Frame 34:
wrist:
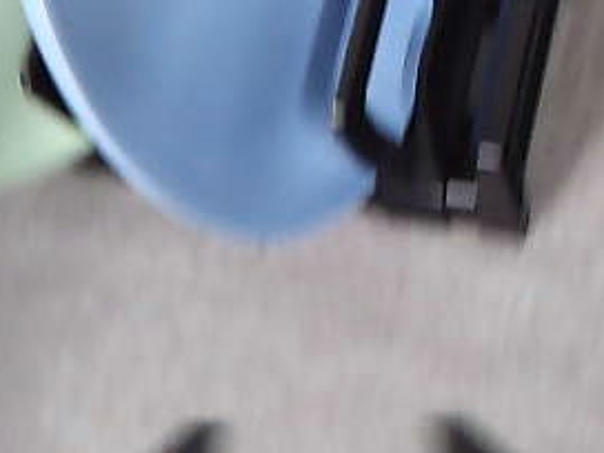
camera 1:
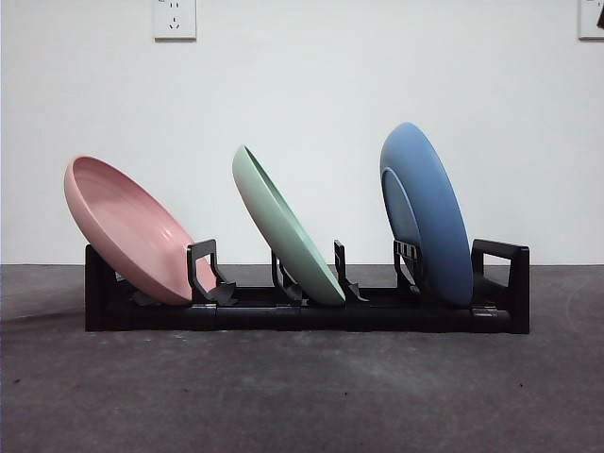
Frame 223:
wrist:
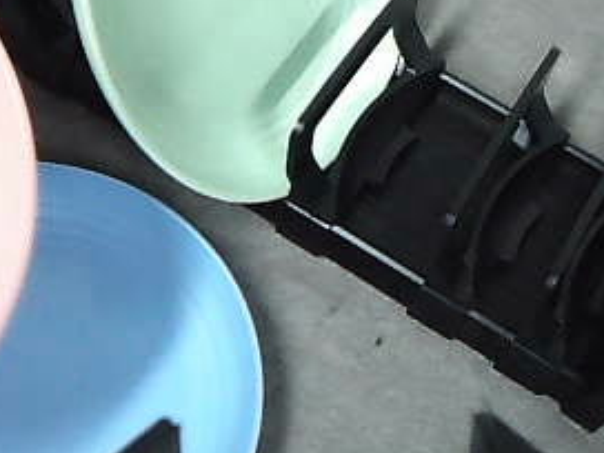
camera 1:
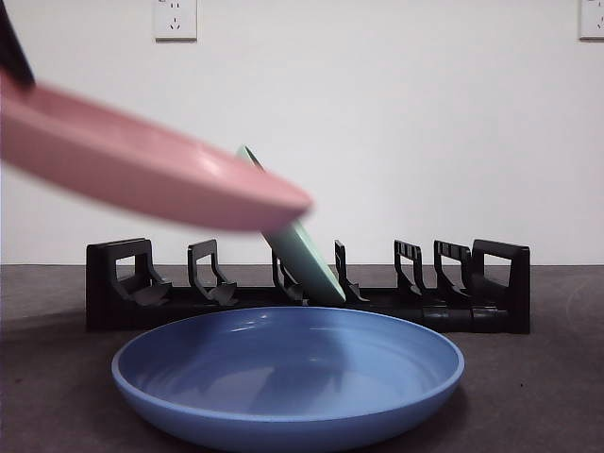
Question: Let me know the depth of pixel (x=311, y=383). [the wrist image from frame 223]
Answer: ~42.6 centimeters

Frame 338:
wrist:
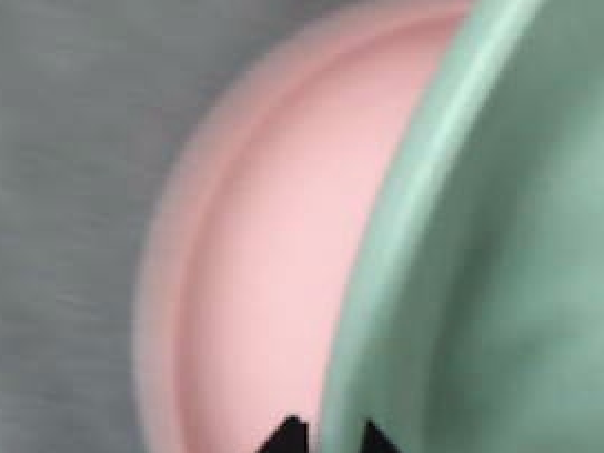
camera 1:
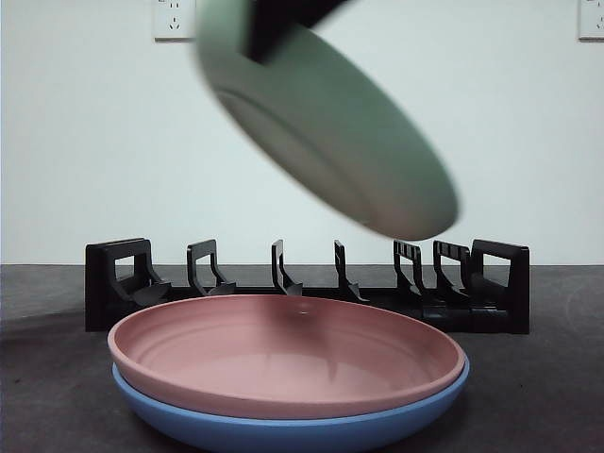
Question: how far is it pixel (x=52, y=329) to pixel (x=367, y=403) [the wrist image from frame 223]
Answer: ~13.6 centimeters

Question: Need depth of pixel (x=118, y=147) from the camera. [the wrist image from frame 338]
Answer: ~30.4 centimeters

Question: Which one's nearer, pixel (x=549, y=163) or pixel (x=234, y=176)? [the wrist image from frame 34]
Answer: pixel (x=234, y=176)

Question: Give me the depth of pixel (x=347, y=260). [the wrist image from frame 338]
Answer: ~29.6 centimeters

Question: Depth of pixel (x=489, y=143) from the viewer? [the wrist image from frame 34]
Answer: ~28.8 centimeters

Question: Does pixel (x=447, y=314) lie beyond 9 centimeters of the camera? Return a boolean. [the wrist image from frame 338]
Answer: true

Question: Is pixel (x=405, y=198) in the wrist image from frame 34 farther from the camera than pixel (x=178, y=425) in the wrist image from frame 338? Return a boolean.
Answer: true

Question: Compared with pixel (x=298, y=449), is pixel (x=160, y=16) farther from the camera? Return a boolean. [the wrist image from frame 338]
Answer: true

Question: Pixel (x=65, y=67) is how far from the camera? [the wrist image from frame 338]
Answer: ~30.8 centimeters

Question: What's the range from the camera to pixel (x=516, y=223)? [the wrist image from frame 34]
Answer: ~34.1 centimeters

